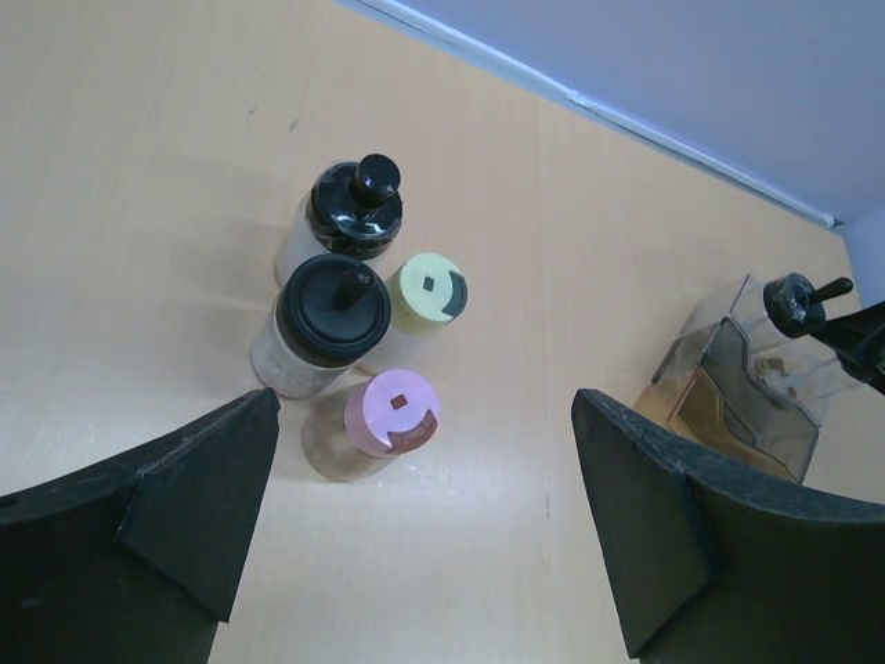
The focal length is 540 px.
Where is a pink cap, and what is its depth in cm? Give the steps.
Location: (392, 414)
Edges: (352, 437), (433, 390)
Apparent size = √((433 - 352)² + (437 - 390)²) = 94 px
Real size ≈ 5.3 cm
Distance = focal length · real size / apparent size = 540 · 5.3 / 94 = 30.4 cm
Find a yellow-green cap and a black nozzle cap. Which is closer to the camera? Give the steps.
Yellow-green cap: pixel (429, 289), depth ≈ 33.3 cm
Black nozzle cap: pixel (794, 303), depth ≈ 51.0 cm
Compare the depths: 33.3 < 51.0
Answer: yellow-green cap
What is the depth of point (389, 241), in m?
0.332
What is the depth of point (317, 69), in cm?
47.3
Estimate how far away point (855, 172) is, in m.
0.757
